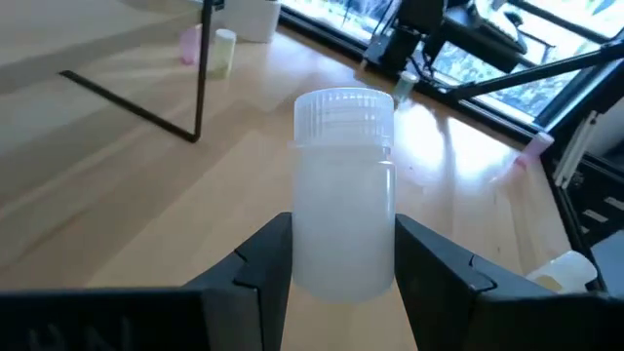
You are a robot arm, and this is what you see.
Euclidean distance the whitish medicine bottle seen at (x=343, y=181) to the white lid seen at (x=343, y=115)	0.019 metres
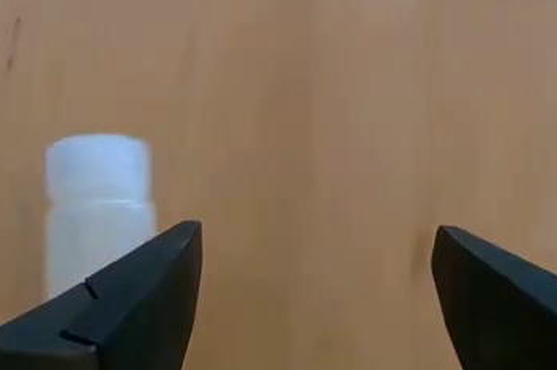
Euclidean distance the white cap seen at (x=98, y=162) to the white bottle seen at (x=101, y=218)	0.017 metres
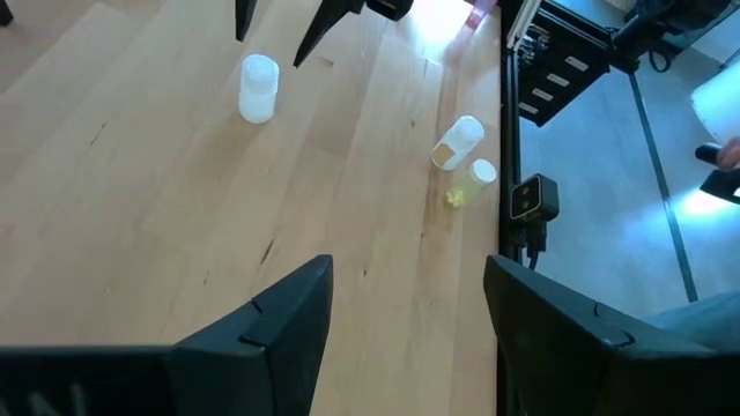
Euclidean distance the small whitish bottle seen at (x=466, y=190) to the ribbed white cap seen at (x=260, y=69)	0.229 metres
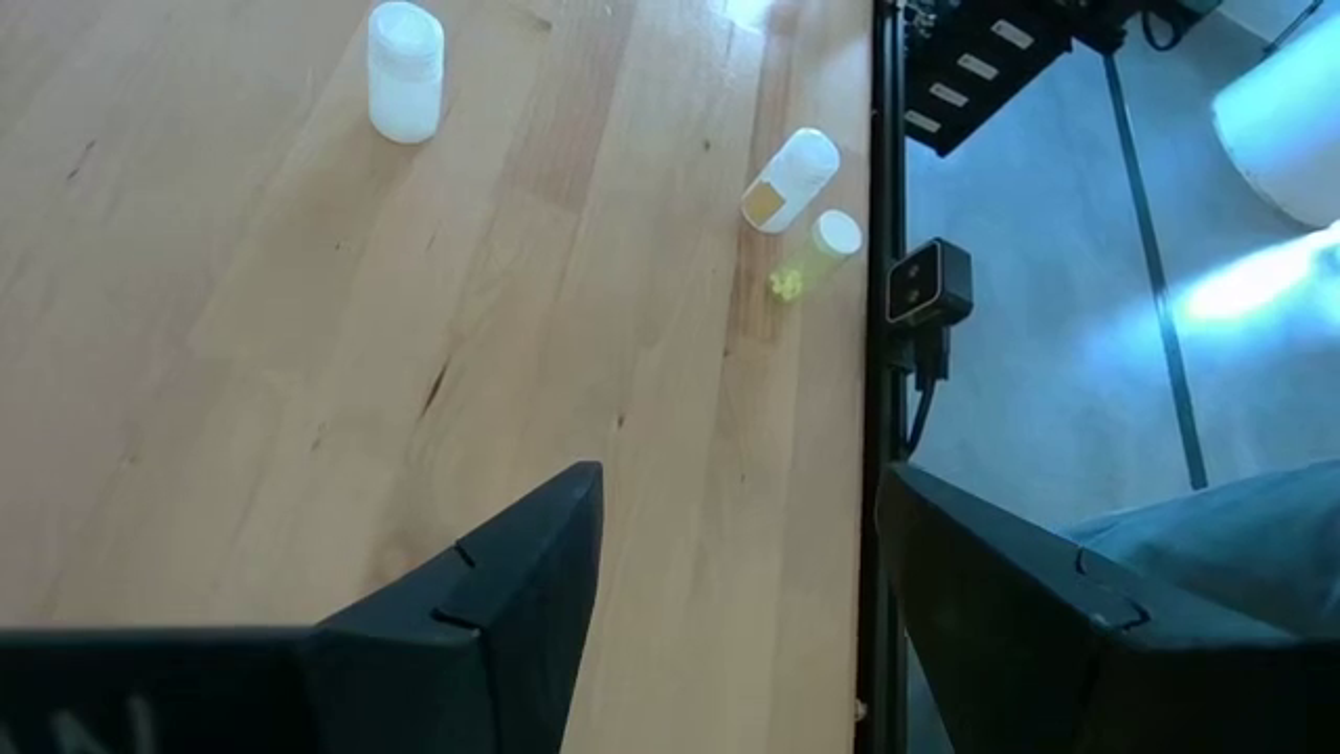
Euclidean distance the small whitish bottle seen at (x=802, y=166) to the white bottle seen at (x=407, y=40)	0.207 metres
